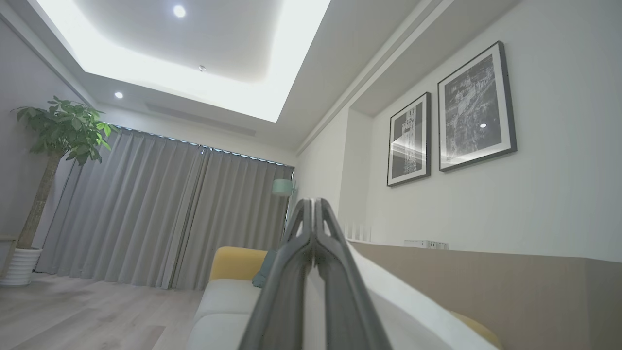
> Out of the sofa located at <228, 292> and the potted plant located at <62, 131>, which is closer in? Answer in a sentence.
The sofa is closest.
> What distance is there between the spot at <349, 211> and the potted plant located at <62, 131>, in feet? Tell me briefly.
About 9.9 ft, straight-line.
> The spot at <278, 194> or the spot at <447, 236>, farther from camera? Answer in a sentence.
The spot at <278, 194> is more distant.
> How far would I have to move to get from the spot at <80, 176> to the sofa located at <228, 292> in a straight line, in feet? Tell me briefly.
Roughly 9.4 ft in a straight line.
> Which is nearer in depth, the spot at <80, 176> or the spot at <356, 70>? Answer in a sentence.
It looks like the spot at <356, 70> is nearer.
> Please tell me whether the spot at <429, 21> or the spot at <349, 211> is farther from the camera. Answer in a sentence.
The more distant is the spot at <349, 211>.
